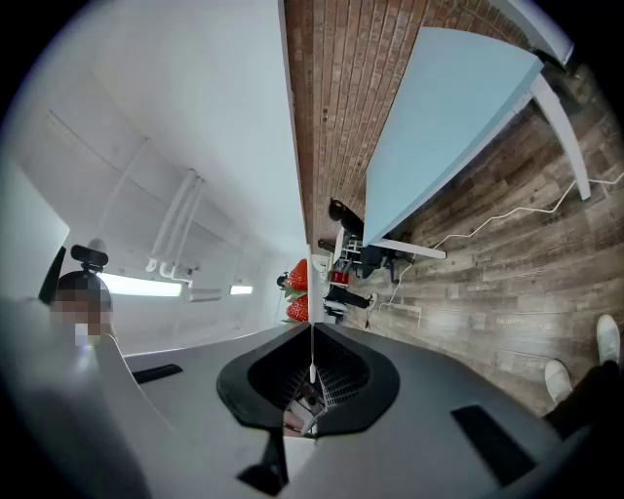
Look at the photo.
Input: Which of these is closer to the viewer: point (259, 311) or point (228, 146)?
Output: point (228, 146)
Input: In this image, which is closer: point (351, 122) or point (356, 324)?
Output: point (351, 122)
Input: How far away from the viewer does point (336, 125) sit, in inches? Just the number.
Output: 35.7
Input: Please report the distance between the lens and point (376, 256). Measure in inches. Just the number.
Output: 61.4
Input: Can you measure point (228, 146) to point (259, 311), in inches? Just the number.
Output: 178.8
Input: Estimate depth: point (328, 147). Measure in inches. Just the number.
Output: 44.4
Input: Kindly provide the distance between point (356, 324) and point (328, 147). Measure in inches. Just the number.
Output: 118.8
